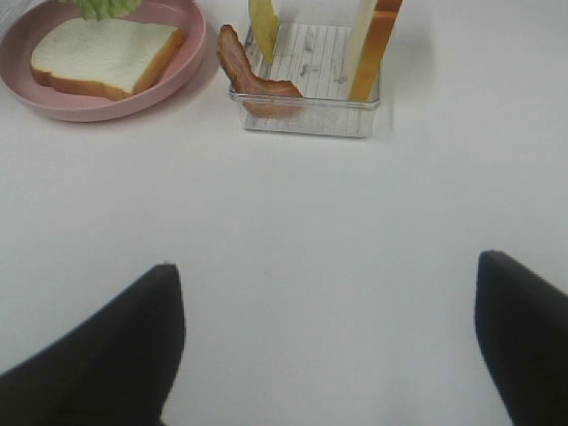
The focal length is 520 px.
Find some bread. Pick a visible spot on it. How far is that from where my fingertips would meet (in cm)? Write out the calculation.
Where the fingertips would meet: at (322, 293), depth ≈ 12.0 cm
Bread: at (111, 59), depth ≈ 50.7 cm
Ahead = object depth - fingertip depth = 50.7 - 12.0 = 38.7 cm
Right of the fingertips ≈ -20.5 cm
Down from the fingertips ≈ -12.8 cm
Total distance = √(ahead² + right² + down²) = √(38.7² + (-20.5)² + (-12.8)²) = 45.6 cm
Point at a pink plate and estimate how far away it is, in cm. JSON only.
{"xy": [169, 6], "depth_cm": 58.7}
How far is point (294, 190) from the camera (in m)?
0.44
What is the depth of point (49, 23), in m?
0.56
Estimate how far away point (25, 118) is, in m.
0.49
